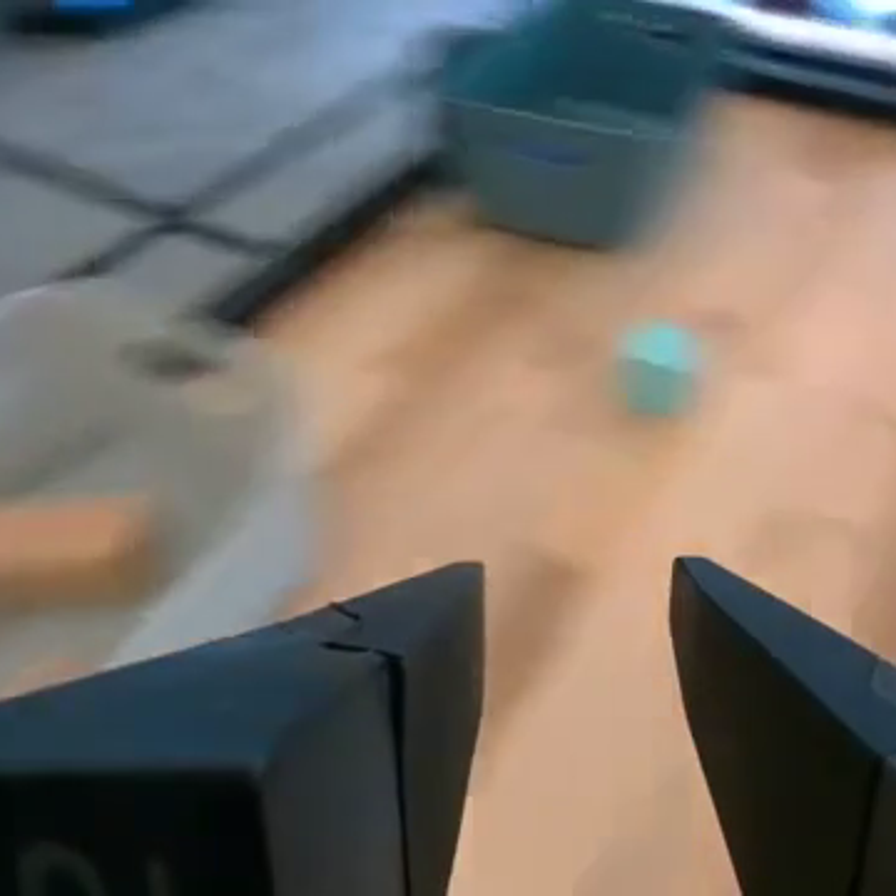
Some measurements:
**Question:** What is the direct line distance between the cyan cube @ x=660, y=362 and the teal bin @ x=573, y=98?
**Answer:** ~31.2cm.

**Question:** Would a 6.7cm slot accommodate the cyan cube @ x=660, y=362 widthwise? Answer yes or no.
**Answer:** Yes.

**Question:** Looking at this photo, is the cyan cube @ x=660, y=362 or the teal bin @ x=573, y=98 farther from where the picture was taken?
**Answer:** The teal bin.

